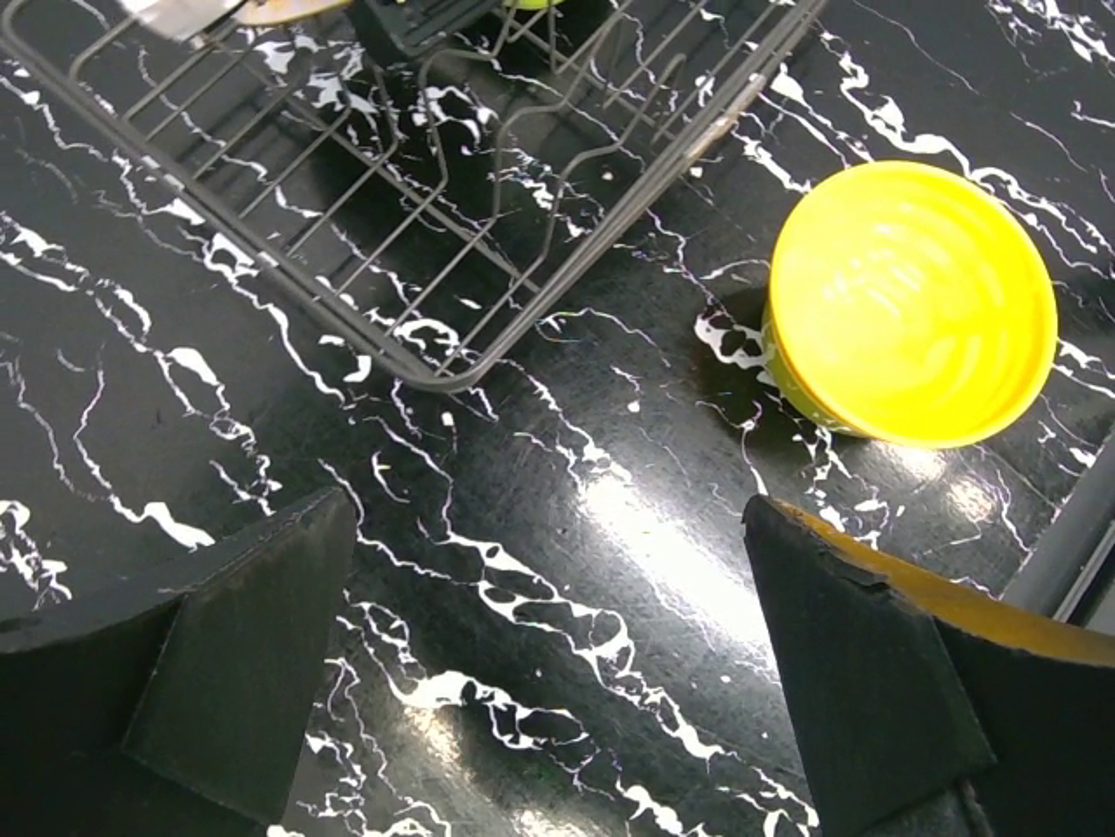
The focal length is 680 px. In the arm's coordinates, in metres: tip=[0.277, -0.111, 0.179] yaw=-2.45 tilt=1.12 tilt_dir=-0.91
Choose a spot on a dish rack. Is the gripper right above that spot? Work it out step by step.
Dish rack: at (439, 381)
Going straight down, the gripper lands at: (525, 560)
Offset right in the image ~ -0.043 m
Offset up in the image ~ 0.083 m
Image right, in the arm's axes = (cos(yaw), sin(yaw)) = (cos(-2.45), sin(-2.45)) = (-0.770, -0.638)
Image up, in the arm's axes = (-sin(yaw), cos(yaw)) = (0.638, -0.770)
Move = offset right * image right + offset up * image up = -0.043 * (-0.770, -0.638) + 0.083 * (0.638, -0.770) = (0.086, -0.036) m
New position = tip + move = (0.277, -0.111) + (0.086, -0.036) = (0.363, -0.147) m
Length of the move = sqrt(0.086**2 + (-0.036)**2) = 0.093 m
Lined up (within 0.02 m)? 0.093 >= 0.02, so no
